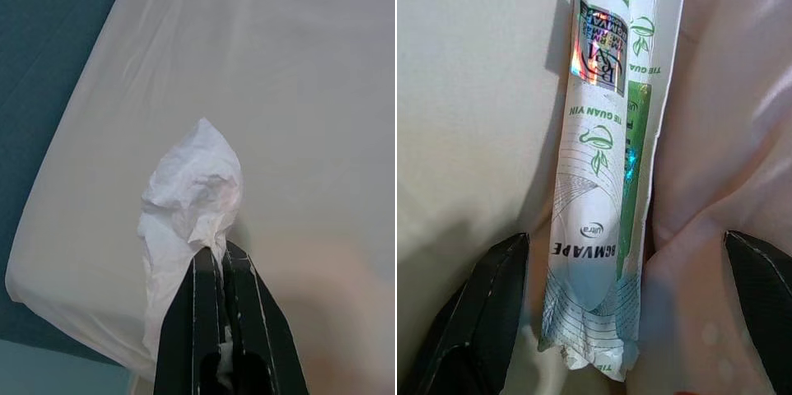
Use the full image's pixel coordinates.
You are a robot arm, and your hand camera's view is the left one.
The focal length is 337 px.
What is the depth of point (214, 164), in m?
0.119
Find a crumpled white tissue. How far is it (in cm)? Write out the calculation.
Location: (190, 197)
Edges: (144, 345), (214, 128)
Size in pixels = √((214 - 144)² + (345 - 128)²) = 228 px
True size ≈ 8.4 cm
Distance from the camera = focal length × true size / size in pixels = 337 × 8.4 / 228 = 12.4 cm
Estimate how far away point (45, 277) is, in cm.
26.0
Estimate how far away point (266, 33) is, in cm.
28.6
